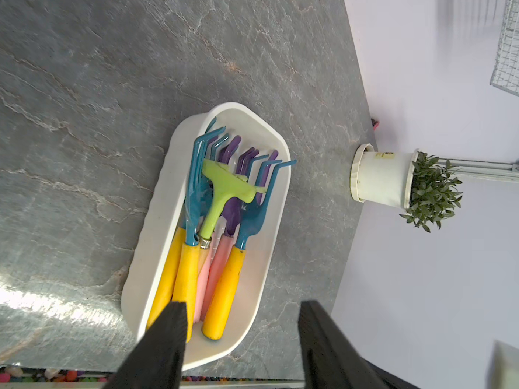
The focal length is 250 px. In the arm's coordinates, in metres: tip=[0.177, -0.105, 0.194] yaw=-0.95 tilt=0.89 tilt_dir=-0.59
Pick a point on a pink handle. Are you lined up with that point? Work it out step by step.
Pink handle: at (227, 240)
Going straight down, the gripper lands at: (78, 209)
Offset right in the picture ~ 0.144 m
Offset up in the picture ~ -0.066 m
Picture right, in the arm's axes = (cos(yaw), sin(yaw)) = (cos(-0.95), sin(-0.95)) = (0.582, -0.813)
Picture up, in the arm's axes = (-sin(yaw), cos(yaw)) = (0.813, 0.582)
Move = offset right * picture right + offset up * picture up = 0.144 * (0.582, -0.813) + (-0.066) * (0.813, 0.582) = (0.030, -0.155) m
New position = tip + move = (0.177, -0.105) + (0.030, -0.155) = (0.207, -0.260) m
Length of the move = sqrt(0.030**2 + (-0.155)**2) = 0.158 m
Lined up (within 0.02 m)? 0.158 >= 0.02, so no
